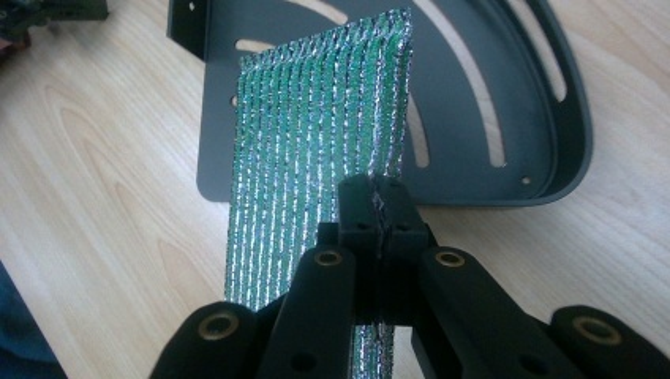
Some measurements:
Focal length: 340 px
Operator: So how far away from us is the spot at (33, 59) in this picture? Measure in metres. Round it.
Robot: 0.29 metres
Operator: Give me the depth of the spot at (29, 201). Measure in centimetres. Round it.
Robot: 28 centimetres
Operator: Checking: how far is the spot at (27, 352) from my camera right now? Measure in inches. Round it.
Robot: 12 inches
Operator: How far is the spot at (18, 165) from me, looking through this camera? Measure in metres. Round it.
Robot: 0.29 metres
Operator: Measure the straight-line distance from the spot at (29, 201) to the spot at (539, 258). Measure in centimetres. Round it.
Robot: 38 centimetres
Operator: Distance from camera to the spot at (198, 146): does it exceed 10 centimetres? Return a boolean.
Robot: true
